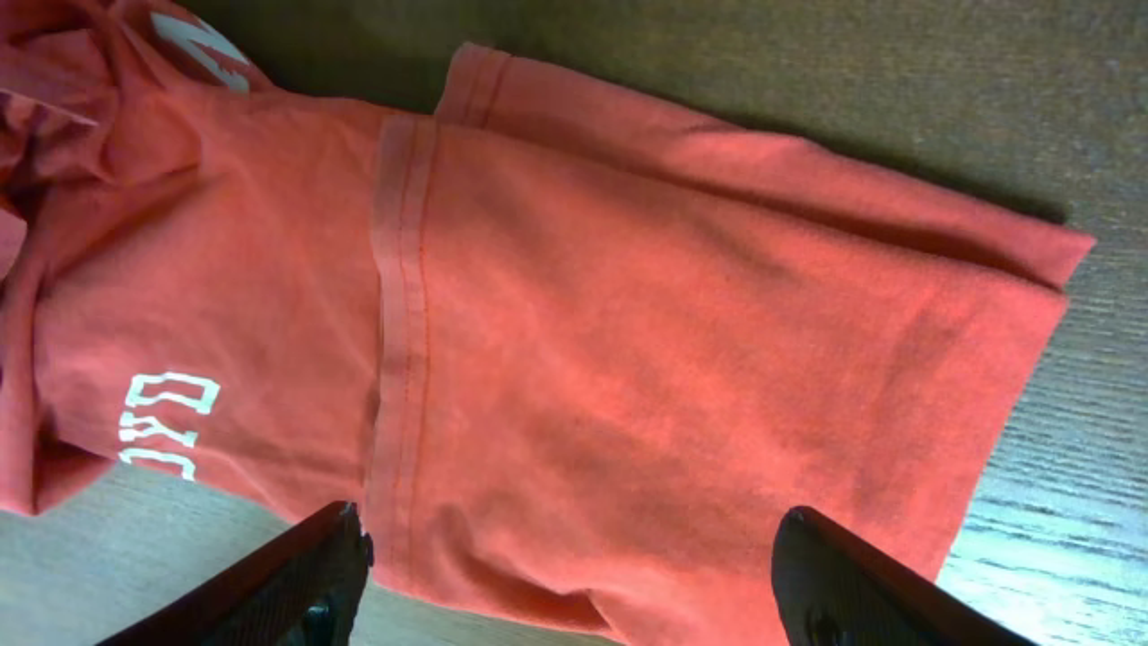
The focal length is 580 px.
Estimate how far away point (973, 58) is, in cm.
14.7
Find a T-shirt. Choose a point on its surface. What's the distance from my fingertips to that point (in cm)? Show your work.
Where the fingertips would meet: pixel (567, 535), depth: about 9.5 cm
T-shirt: pixel (560, 320), depth: about 18.2 cm
Ahead = object depth - fingertip depth = 18.2 - 9.5 = 8.7 cm
Right of the fingertips: about -0.2 cm
Down from the fingertips: about -3.5 cm
Total distance = sqrt(ahead^2 + right^2 + down^2) = sqrt(8.7^2 + (-0.2)^2 + (-3.5)^2) = 9.4 cm
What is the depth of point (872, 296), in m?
0.159
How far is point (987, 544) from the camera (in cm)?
17.2
